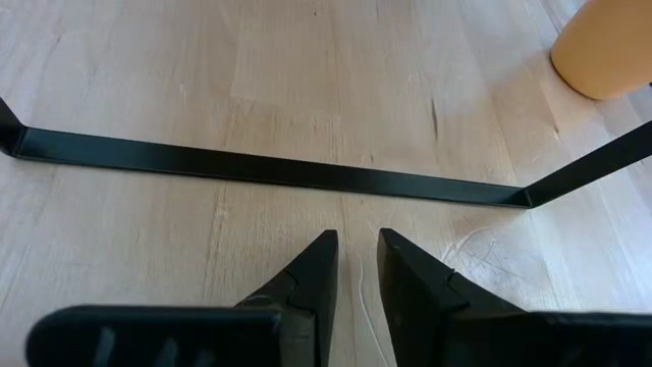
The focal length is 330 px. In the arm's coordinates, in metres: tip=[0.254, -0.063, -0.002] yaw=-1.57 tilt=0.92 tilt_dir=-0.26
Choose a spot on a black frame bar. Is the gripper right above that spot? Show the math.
Black frame bar: at (28, 143)
Spot straight below the gripper: (347, 255)
Offset right in the image: about -0.106 m
Offset up in the image: about 0.024 m
Image right, in the arm's axes = (cos(yaw), sin(yaw)) = (cos(-1.57), sin(-1.57)) = (0.001, -1.000)
Image up, in the arm's axes = (-sin(yaw), cos(yaw)) = (1.000, 0.001)
Move = offset right * image right + offset up * image up = -0.106 * (0.001, -1.000) + 0.024 * (1.000, 0.001) = (0.024, 0.106) m
Goal = tip + move = (0.254, -0.063) + (0.024, 0.106) = (0.278, 0.043) m
Length of the move = sqrt(0.024^2 + 0.106^2) = 0.109 m
Lined up (within 0.02 m)? 0.109 >= 0.02, so no
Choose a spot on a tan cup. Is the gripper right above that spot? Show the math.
Tan cup: at (603, 44)
Spot straight below the gripper: (347, 255)
Offset right in the image: about 0.160 m
Offset up in the image: about 0.138 m
Image right, in the arm's axes = (cos(yaw), sin(yaw)) = (cos(-1.57), sin(-1.57)) = (0.001, -1.000)
Image up, in the arm's axes = (-sin(yaw), cos(yaw)) = (1.000, 0.001)
Move = offset right * image right + offset up * image up = 0.160 * (0.001, -1.000) + 0.138 * (1.000, 0.001) = (0.138, -0.160) m
Goal = tip + move = (0.254, -0.063) + (0.138, -0.160) = (0.392, -0.223) m
Length of the move = sqrt(0.138^2 + (-0.160)^2) = 0.211 m
Lined up (within 0.02 m)? 0.211 >= 0.02, so no
